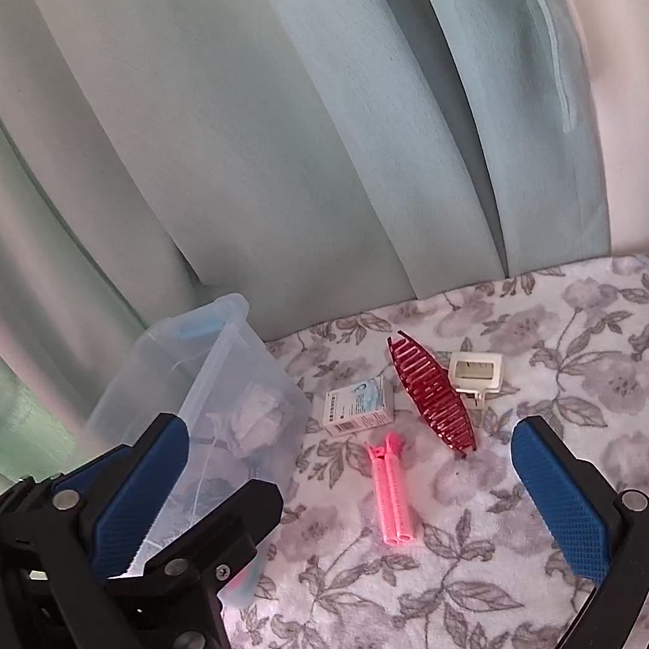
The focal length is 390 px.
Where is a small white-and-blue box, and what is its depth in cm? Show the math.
Pixel: (360, 407)
Edges: (320, 420), (393, 396)
Span in the image = √((393 - 320)² + (420 - 396)²) = 77 px
True span ≈ 8.0 cm
Distance = focal length × true span / span in the image = 390 × 8.0 / 77 = 40.5 cm
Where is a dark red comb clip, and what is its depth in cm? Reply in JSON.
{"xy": [431, 398], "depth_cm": 33.3}
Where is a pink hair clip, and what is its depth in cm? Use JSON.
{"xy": [391, 485], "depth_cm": 30.3}
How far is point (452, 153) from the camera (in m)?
0.31
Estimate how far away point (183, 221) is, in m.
0.42
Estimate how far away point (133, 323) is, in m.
0.49
